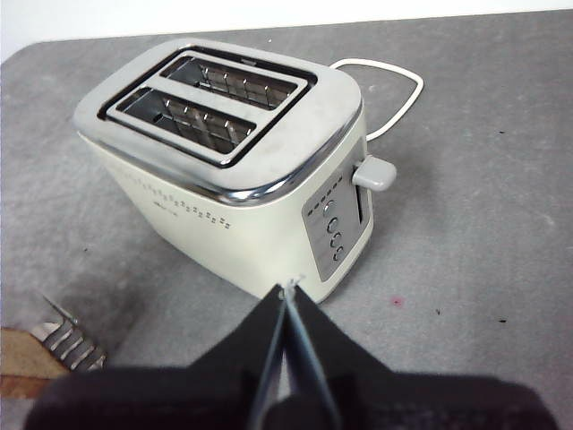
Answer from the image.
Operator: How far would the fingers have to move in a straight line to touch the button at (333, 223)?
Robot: 7.7 in.
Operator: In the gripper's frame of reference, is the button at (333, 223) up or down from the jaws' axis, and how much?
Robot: 2.1 in down.
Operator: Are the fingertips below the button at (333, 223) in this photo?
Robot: Yes.
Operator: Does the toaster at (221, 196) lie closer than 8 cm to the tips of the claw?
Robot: No.
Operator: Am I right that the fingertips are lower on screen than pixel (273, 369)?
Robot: No.
